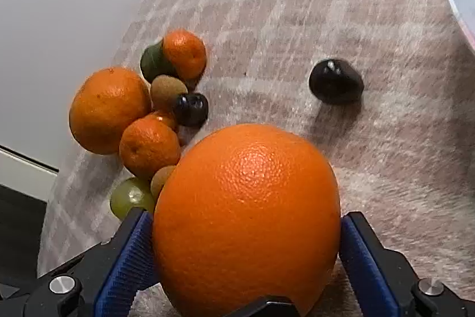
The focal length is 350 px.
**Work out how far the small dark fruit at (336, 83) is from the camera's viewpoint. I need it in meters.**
0.152 m

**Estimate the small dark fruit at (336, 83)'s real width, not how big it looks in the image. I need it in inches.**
1.0 in

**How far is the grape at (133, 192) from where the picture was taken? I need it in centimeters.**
21.4 cm

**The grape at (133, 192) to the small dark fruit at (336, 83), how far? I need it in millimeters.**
141 mm

